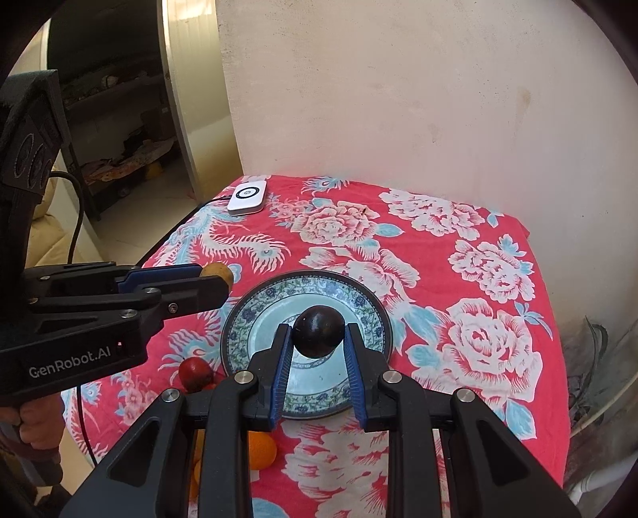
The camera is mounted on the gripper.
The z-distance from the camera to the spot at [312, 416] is 15 centimeters.
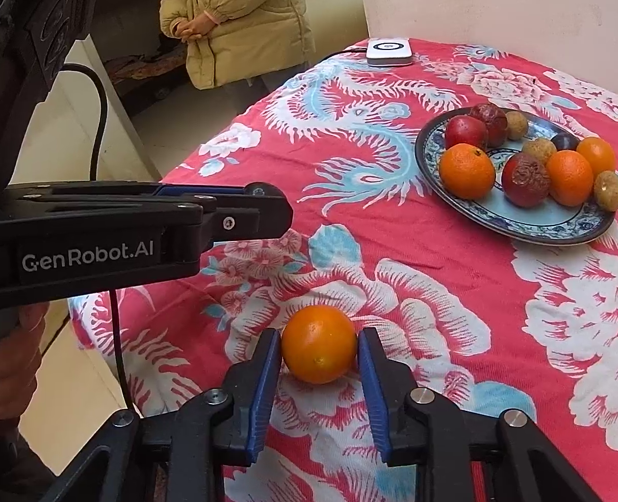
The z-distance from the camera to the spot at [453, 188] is 16 centimeters.
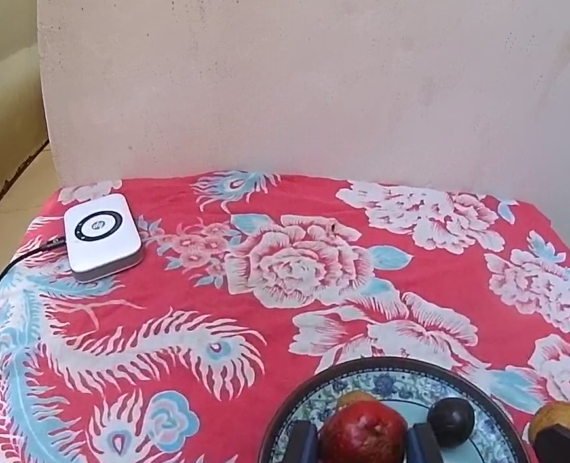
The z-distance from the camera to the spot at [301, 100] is 37 centimeters.
